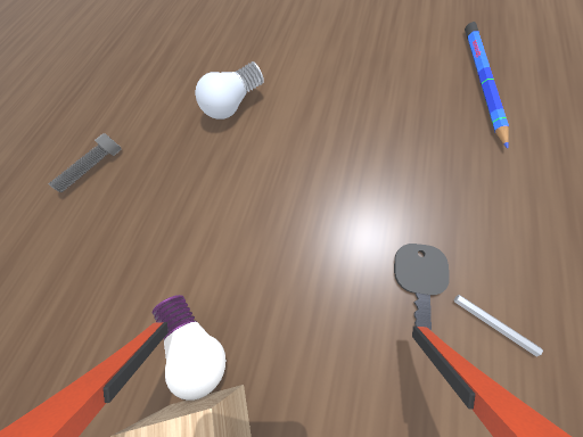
(1) What depth does the camera see the bolt seen at column 85, row 163 at?
Solution: Approx. 186 mm.
(2) Tell me if pixel column 32, row 182 is beyond 90 mm from the camera. Return a boolean.
Solution: True
(3) depth of the pencil seen at column 487, row 83
Solution: Approx. 171 mm.
(4) Seen from the camera, which is farther off, the key seen at column 421, row 277 or the bulb seen at column 188, row 352?
Solution: The key.
